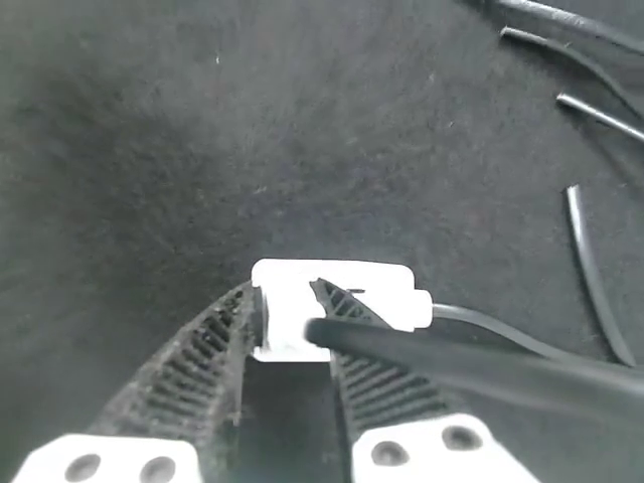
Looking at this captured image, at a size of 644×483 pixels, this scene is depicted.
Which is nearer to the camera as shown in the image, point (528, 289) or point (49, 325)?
point (49, 325)

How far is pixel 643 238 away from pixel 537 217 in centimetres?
4.4

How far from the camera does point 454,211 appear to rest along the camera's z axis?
0.161 m

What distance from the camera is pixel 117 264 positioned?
0.142 m

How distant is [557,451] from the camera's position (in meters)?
0.160

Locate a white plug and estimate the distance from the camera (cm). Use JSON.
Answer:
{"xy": [372, 291], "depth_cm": 13.3}

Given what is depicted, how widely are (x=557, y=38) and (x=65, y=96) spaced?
0.175m

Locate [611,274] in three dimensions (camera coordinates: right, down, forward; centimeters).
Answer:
(10.9, 1.4, 16.9)

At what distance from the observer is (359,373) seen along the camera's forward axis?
95mm

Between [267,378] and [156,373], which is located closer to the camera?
[156,373]

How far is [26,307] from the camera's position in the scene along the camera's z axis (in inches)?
5.39

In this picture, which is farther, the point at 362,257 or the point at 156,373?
the point at 362,257

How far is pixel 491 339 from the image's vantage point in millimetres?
159

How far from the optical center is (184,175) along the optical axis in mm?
147

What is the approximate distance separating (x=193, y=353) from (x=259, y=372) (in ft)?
0.162

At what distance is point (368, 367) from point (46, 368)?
100mm

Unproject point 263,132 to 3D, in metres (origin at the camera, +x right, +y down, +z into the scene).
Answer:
(-0.018, -0.034, 0.153)

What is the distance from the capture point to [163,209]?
145mm
